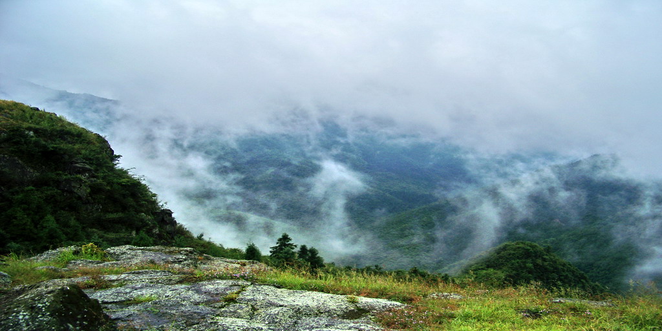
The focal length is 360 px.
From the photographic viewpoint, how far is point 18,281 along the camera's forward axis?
28.7 feet

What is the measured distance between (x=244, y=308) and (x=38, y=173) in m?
29.9

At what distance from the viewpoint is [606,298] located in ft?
35.5

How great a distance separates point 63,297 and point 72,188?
95.8 ft

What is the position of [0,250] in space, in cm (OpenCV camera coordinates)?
(-1934, 498, 2092)

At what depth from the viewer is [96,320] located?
585 cm

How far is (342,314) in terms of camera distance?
7.67 metres

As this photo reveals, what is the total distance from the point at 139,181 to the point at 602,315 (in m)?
40.0

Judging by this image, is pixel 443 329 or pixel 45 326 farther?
pixel 443 329

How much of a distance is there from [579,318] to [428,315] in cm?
340

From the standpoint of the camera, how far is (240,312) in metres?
7.41

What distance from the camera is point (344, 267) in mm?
28328

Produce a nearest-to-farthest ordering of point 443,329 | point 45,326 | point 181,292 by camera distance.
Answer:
point 45,326 → point 443,329 → point 181,292

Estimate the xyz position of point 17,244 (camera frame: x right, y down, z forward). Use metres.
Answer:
(-18.52, 4.68, 21.11)

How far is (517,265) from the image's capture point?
7606cm

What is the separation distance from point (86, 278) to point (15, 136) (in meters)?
27.1

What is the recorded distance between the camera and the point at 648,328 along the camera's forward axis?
7.19 metres

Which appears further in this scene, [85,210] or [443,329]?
[85,210]

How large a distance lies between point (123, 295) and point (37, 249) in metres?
19.7

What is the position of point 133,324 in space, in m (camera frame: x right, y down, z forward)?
(-3.48, 2.79, 6.29)

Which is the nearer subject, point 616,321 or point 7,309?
point 7,309

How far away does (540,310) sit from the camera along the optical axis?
861cm

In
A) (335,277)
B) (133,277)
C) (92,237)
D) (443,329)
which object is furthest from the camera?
(92,237)
